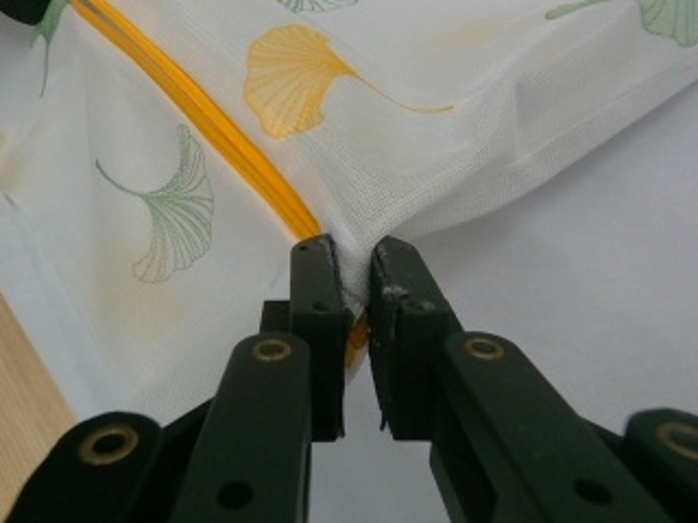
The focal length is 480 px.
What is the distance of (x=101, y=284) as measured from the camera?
0.596 ft

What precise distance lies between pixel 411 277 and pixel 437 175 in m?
0.041

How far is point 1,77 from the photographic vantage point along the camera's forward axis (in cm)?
23.9

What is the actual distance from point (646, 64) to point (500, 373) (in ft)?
0.464

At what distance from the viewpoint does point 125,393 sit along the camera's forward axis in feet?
0.544

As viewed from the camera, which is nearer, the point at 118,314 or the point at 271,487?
the point at 271,487

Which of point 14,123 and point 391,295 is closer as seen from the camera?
point 391,295

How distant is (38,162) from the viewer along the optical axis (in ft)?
0.688

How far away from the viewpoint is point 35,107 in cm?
22.1

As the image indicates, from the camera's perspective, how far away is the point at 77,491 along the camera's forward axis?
1.86 inches

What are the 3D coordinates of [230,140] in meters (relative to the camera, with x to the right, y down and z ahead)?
(-0.037, -0.038, 0.146)

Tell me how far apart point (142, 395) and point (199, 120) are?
0.320 feet

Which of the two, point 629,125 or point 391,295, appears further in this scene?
point 629,125

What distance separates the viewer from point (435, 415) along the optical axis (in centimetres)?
7.8

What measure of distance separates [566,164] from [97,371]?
17.9 centimetres

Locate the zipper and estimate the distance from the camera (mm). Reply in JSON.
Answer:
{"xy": [221, 131], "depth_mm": 148}

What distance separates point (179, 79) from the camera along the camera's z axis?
160mm

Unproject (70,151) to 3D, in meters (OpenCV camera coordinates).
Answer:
(-0.123, -0.049, 0.202)
